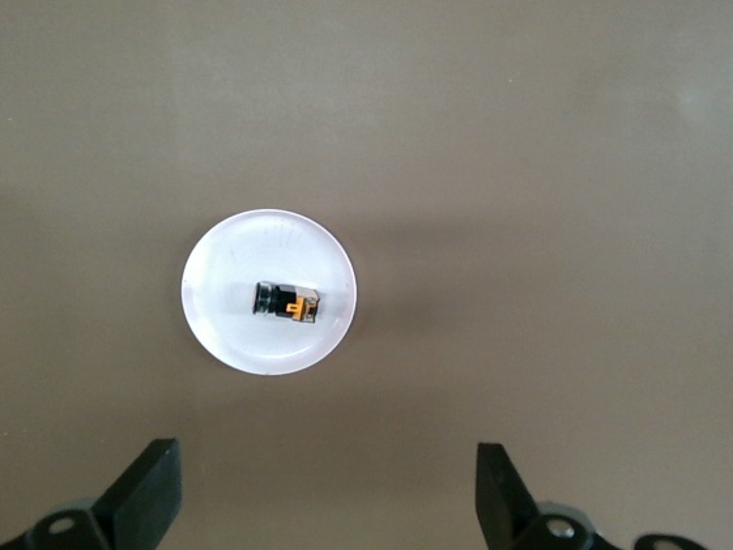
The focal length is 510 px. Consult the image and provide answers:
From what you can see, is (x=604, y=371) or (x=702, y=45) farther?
(x=604, y=371)

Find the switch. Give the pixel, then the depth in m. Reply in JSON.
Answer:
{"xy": [286, 302], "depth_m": 0.526}

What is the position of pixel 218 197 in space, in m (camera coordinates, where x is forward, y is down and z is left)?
(0.531, -0.081, 0.155)

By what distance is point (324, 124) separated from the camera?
0.524 m

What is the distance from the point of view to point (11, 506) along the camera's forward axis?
1.931ft

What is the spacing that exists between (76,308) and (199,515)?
0.289m

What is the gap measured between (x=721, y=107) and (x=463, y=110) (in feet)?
0.979

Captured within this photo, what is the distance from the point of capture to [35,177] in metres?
0.508

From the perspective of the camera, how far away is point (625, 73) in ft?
1.780

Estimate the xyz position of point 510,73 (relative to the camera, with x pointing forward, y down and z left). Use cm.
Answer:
(53.0, -21.3, -15.2)

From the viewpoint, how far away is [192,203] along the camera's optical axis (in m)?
0.529

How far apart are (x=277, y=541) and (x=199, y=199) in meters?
0.434

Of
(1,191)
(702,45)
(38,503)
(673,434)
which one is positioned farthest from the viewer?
(673,434)

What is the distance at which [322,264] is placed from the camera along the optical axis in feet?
1.821

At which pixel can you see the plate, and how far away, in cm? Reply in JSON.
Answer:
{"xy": [228, 335], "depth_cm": 56.4}

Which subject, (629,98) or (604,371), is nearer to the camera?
(629,98)

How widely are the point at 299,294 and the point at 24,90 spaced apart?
0.335m

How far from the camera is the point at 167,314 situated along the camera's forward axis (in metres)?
0.555

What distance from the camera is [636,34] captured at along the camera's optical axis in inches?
21.02
